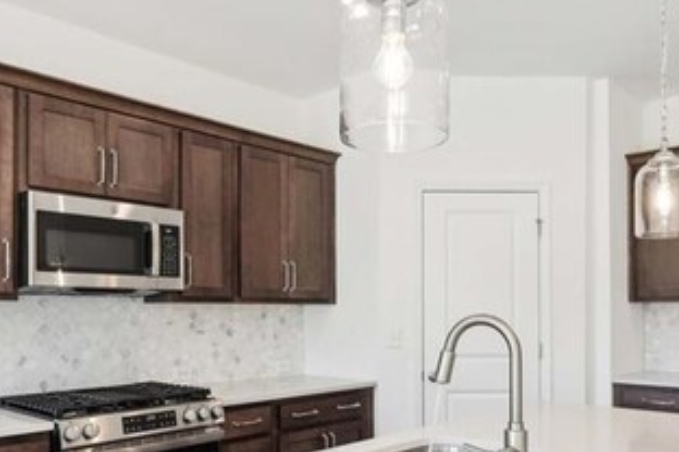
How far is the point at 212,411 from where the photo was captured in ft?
10.0

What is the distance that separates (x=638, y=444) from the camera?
2120 millimetres

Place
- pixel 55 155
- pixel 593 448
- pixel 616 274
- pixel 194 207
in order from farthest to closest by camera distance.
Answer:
pixel 616 274 → pixel 194 207 → pixel 55 155 → pixel 593 448

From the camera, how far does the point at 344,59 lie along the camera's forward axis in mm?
1861

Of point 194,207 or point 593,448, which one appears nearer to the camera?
point 593,448

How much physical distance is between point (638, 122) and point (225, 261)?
112 inches

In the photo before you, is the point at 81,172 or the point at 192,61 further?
the point at 192,61

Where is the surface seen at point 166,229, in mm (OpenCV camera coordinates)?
(-810, 23, 3295)

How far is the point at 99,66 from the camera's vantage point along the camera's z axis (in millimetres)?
3568

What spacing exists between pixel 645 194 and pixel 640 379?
221 centimetres

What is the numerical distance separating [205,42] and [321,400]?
1.96 metres

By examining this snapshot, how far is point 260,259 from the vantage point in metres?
3.85

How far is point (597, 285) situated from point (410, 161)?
4.34 ft

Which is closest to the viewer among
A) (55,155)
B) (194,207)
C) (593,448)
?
(593,448)

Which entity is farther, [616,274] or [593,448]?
[616,274]

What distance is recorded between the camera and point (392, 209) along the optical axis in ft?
13.8

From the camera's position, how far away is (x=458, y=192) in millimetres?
4179

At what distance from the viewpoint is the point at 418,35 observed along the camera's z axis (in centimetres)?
178

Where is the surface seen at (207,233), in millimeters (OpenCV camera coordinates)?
(-669, 47, 3574)

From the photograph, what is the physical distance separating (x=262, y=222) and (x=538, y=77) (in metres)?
1.82

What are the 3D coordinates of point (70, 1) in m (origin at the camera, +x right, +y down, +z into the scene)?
(-1.18, -0.98, 3.21)

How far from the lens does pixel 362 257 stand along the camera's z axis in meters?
4.26

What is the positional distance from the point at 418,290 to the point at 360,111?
2.42m
